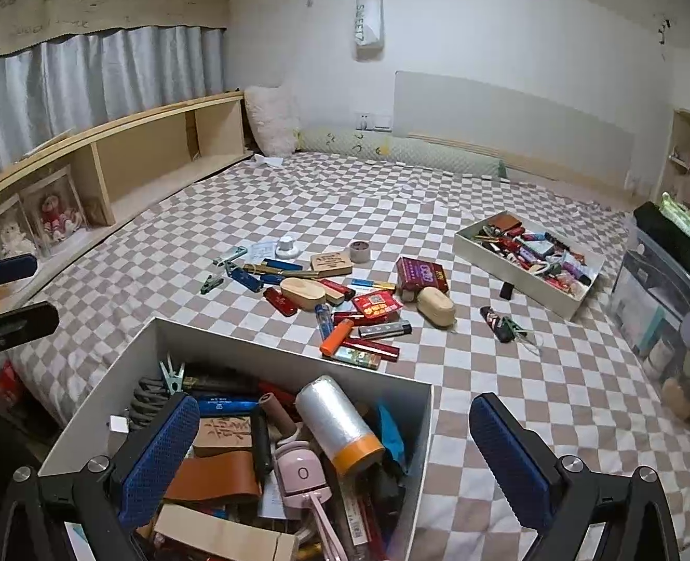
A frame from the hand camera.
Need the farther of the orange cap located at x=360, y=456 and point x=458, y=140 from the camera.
point x=458, y=140
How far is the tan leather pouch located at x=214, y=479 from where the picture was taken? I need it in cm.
approx. 21.5 centimeters
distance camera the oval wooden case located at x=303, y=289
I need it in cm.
approx. 53.6 centimeters
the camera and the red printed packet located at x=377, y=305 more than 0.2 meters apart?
yes
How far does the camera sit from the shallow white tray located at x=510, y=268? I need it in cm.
approx. 58.2 centimeters
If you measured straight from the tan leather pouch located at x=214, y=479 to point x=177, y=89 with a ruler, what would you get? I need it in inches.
approx. 59.0 inches
